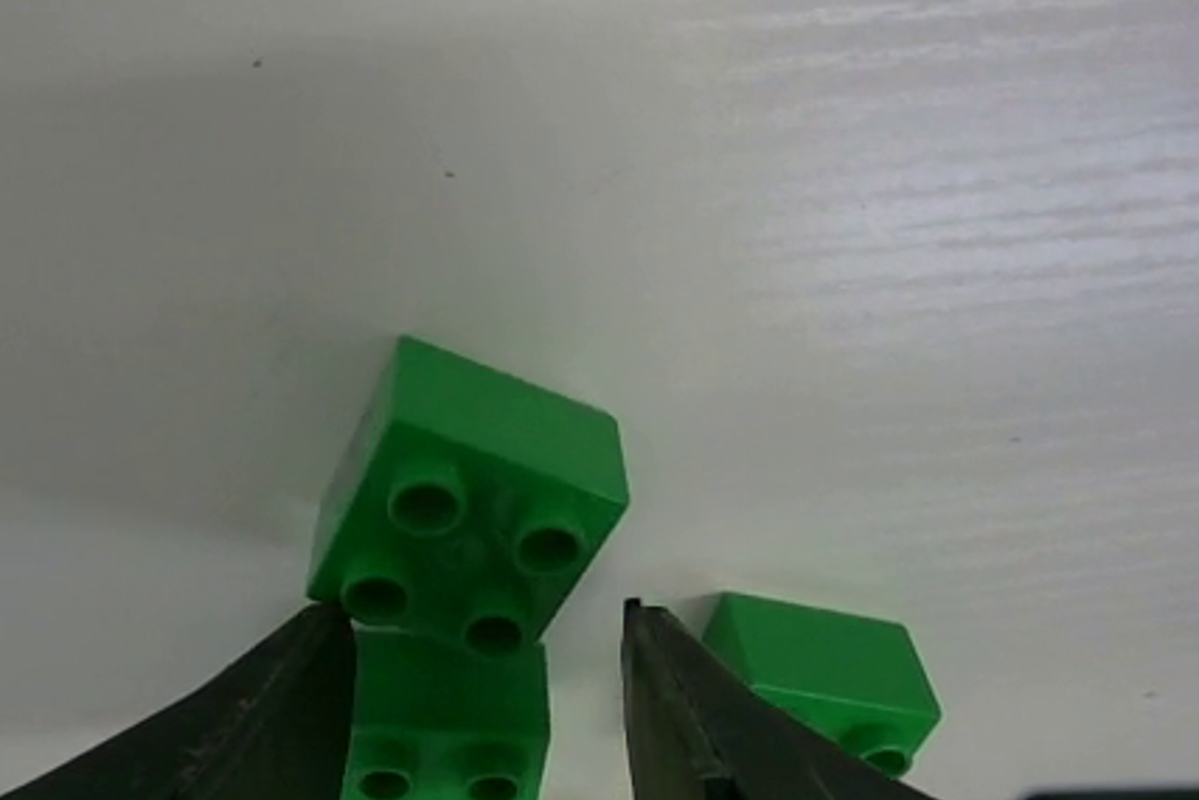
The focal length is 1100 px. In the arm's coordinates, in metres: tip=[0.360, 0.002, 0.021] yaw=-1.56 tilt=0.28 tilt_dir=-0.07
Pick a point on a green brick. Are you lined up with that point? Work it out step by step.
Green brick: pixel (475, 498)
Going straight down, the gripper lands at: (483, 620)
Error right in the image ~ 0.000 m
Error up in the image ~ 0.022 m
Image right, in the arm's axes = (cos(yaw), sin(yaw)) = (cos(-1.56), sin(-1.56)) = (0.011, -1.000)
Image up, in the arm's axes = (-sin(yaw), cos(yaw)) = (1.000, 0.011)
Move = error right * image right + error up * image up = 0.000 * (0.011, -1.000) + 0.022 * (1.000, 0.011) = (0.022, 0.000) m
Target = tip + move = (0.360, 0.002) + (0.022, 0.000) = (0.382, 0.002) m
Distance to move = sqrt(0.022**2 + 0.000**2) = 0.022 m
Lined up (within 0.02 m)? 0.022 >= 0.02, so no
